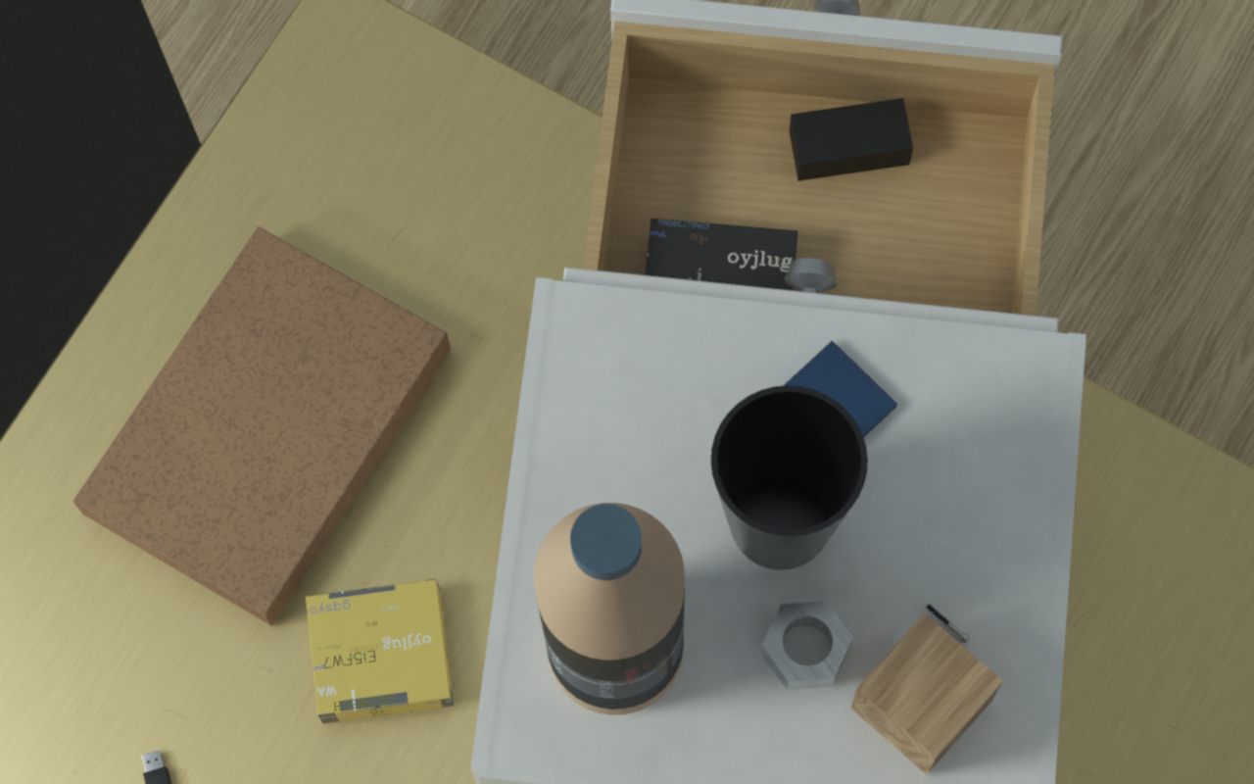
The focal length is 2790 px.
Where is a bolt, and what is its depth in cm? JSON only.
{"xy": [948, 624], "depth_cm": 136.8}
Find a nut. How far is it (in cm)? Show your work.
Pixel: (806, 617)
Edge pixels: (786, 688), (826, 600)
Apparent size = √((826 - 786)² + (688 - 600)²) = 97 px
True size ≈ 4.7 cm
Distance = focal length × true size / apparent size = 2790 × 4.7 / 97 = 135.2 cm
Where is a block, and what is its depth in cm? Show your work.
Pixel: (850, 139)
Edge pixels: (792, 147), (909, 130)
Apparent size = √((909 - 792)² + (147 - 130)²) = 118 px
True size ≈ 6.9 cm
Distance = focal length × true size / apparent size = 2790 × 6.9 / 118 = 163.1 cm
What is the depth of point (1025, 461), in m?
1.396
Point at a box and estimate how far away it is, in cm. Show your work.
Pixel: (379, 651)
Edge pixels: (312, 660), (446, 642)
Apparent size = √((446 - 312)² + (660 - 642)²) = 135 px
True size ≈ 8.7 cm
Distance = focal length × true size / apparent size = 2790 × 8.7 / 135 = 179.8 cm
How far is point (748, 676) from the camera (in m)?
1.365
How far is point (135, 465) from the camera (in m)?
1.831
